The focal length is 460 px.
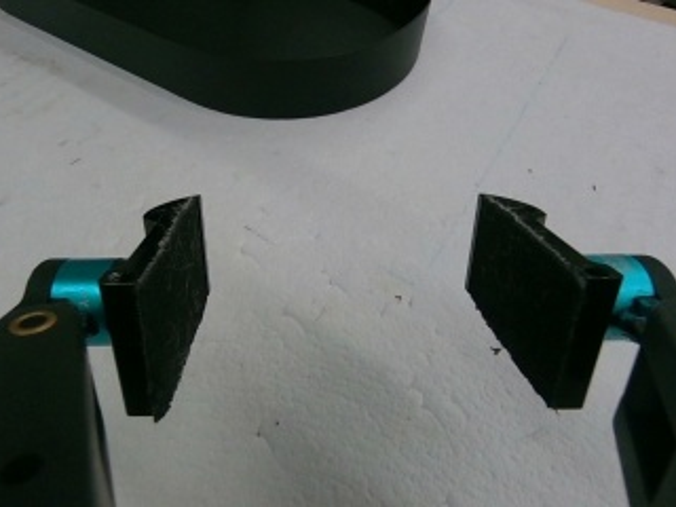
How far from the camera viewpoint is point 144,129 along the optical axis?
0.200m

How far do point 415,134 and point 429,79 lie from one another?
0.046 m

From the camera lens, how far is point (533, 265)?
0.086 m

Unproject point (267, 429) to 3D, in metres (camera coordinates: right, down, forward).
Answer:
(-0.020, 0.049, 0.126)

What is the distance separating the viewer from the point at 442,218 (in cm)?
17.9

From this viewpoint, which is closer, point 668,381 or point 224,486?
point 668,381

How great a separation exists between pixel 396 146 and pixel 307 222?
5.8cm

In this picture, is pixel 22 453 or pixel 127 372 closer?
pixel 22 453

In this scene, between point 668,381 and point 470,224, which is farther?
point 470,224

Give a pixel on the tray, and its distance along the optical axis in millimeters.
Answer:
[277, 72], 190 millimeters

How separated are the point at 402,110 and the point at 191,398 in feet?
0.517

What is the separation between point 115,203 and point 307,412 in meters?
0.110

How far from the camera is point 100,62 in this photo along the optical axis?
23.0cm

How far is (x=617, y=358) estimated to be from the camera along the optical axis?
147 mm

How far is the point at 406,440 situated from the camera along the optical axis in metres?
0.128

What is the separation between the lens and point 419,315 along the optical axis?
15.2 centimetres

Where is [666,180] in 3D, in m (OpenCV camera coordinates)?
(0.135, -0.030, 0.199)

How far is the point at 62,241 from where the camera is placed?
0.524 feet
